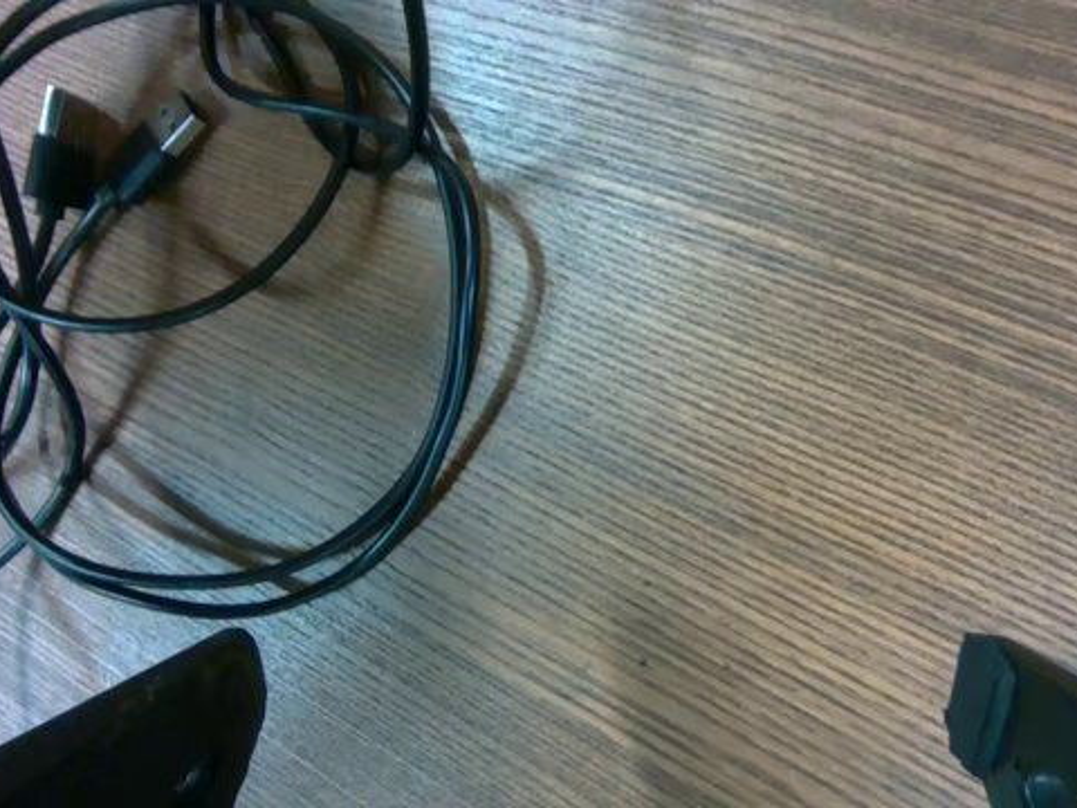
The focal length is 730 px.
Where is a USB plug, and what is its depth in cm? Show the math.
Position in the image: (149, 158)
Edge pixels: (110, 195), (196, 109)
Size in the image = √((196 - 110)² + (195 - 109)²) = 122 px
Physical size ≈ 3.2 cm
Depth = focal length × physical size / size in the image = 730 × 3.2 / 122 = 19.1 cm
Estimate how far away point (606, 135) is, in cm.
15.5
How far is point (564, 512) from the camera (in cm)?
15.7
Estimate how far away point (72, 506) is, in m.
0.195
